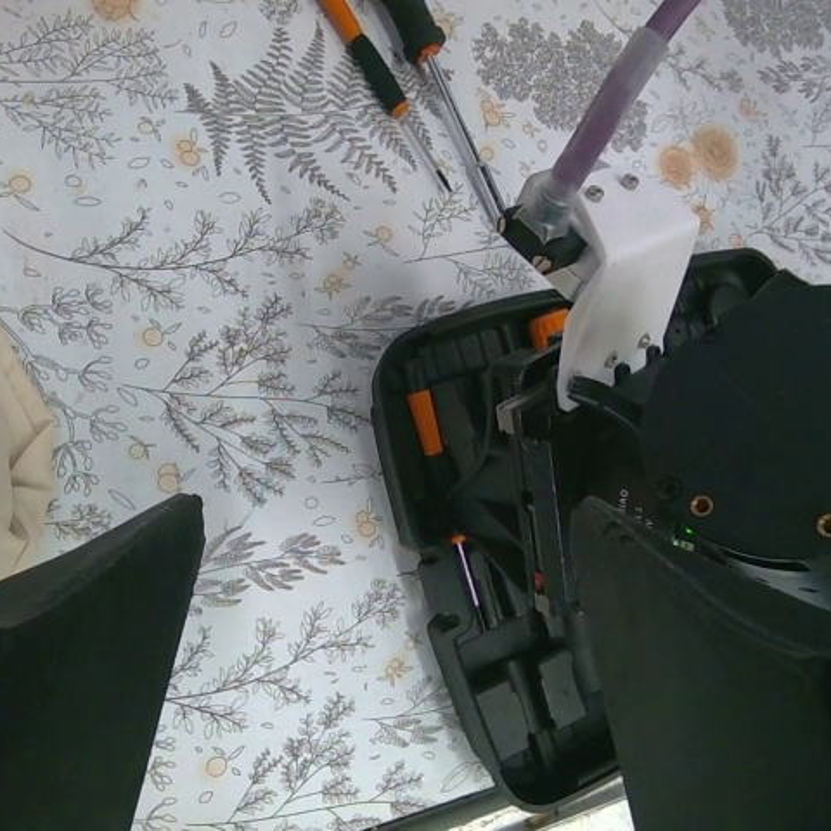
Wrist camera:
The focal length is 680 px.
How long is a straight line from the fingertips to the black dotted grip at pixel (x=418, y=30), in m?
The fingertips are 0.320 m from the black dotted grip at pixel (x=418, y=30).
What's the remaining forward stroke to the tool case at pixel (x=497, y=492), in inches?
That'd be 3.1 in.
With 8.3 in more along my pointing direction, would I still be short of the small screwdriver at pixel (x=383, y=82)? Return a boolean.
True
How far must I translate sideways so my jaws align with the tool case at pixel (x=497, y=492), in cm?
Roughly 4.5 cm to the right.
